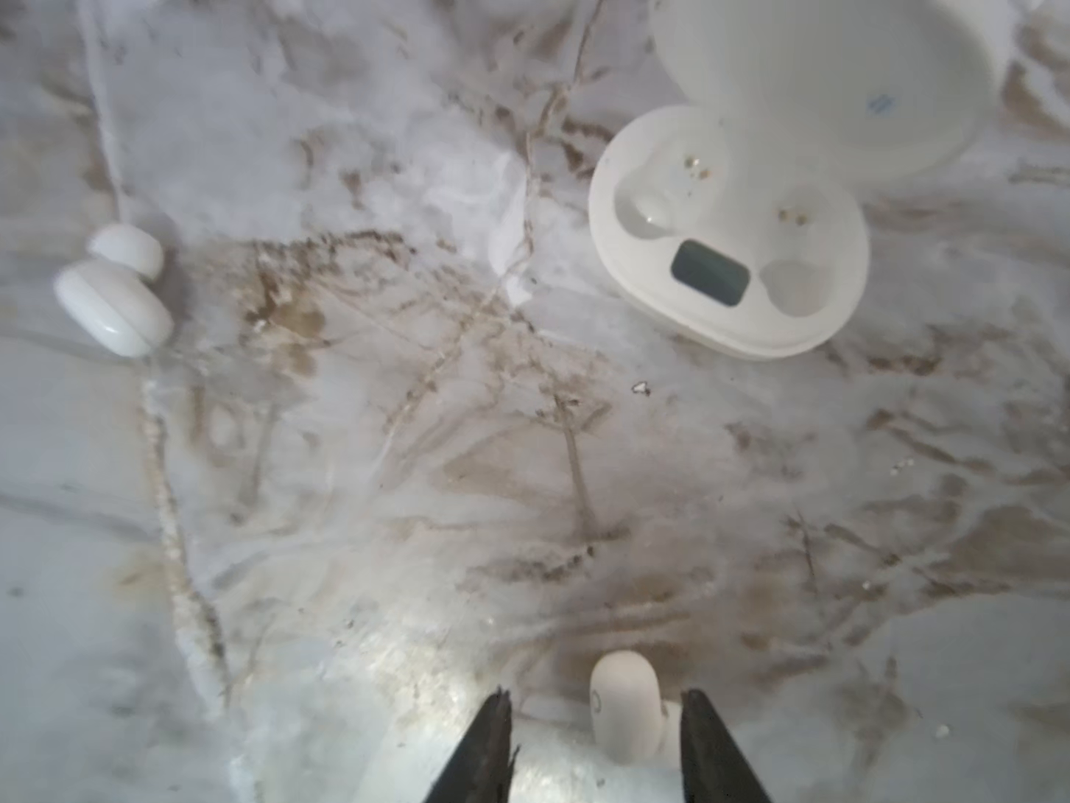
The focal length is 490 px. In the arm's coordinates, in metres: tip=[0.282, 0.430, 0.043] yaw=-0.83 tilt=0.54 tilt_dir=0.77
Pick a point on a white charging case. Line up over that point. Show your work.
White charging case: pixel (729, 253)
Going straight down, the gripper lands at: (600, 684)
Offset right in the picture ~ 0.026 m
Offset up in the picture ~ 0.086 m
Picture right, in the arm's axes = (cos(yaw), sin(yaw)) = (cos(-0.83), sin(-0.83)) = (0.675, -0.738)
Picture up, in the arm's axes = (-sin(yaw), cos(yaw)) = (0.738, 0.675)
Move = offset right * picture right + offset up * picture up = 0.026 * (0.675, -0.738) + 0.086 * (0.738, 0.675) = (0.081, 0.039) m
Target = tip + move = (0.282, 0.430) + (0.081, 0.039) = (0.363, 0.469) m
Distance to move = sqrt(0.081**2 + 0.039**2) = 0.090 m
Lined up already (within 0.02 m)? 0.090 >= 0.02, so no
